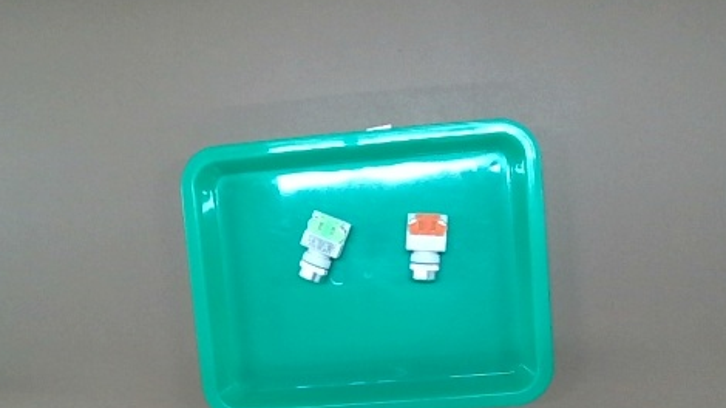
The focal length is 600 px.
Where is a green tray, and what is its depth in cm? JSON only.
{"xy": [365, 342], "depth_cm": 58.8}
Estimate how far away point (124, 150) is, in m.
0.585
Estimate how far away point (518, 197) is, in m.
0.557
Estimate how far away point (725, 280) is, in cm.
56.3
